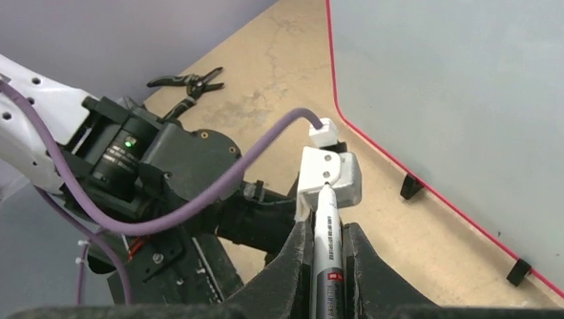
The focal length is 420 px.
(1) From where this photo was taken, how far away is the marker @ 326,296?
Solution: Around 86 mm
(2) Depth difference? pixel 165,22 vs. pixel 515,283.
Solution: Around 405 mm
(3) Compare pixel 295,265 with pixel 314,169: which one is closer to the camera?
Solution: Pixel 295,265
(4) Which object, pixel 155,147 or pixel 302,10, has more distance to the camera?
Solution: Pixel 302,10
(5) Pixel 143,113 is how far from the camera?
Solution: Around 375 mm
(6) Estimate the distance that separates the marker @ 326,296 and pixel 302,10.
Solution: Around 736 mm
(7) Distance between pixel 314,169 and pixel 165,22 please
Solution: Around 562 mm
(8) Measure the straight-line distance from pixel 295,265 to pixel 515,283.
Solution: Around 359 mm
